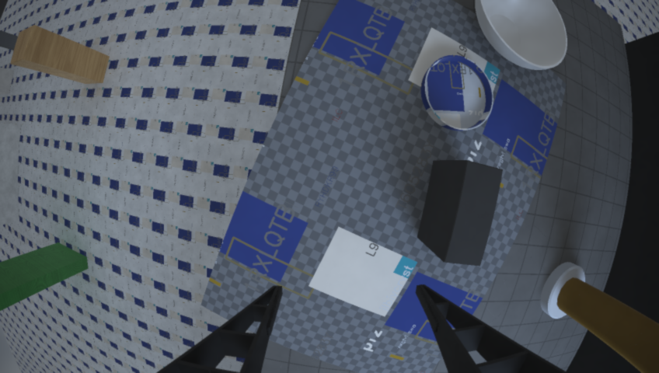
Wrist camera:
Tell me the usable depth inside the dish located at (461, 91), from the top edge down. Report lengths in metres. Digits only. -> 0.015
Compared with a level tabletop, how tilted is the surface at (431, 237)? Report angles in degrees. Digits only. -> 90
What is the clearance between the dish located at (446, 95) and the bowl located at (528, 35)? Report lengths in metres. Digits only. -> 0.031
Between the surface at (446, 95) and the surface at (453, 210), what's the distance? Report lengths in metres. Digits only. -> 0.142
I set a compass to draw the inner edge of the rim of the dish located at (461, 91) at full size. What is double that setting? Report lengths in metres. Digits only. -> 0.085
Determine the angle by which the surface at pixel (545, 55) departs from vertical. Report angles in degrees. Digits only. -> 33
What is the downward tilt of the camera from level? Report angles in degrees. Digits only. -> 85
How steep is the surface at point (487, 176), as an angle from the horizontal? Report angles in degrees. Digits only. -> 0
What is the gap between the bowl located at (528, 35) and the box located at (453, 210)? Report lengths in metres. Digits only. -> 0.132
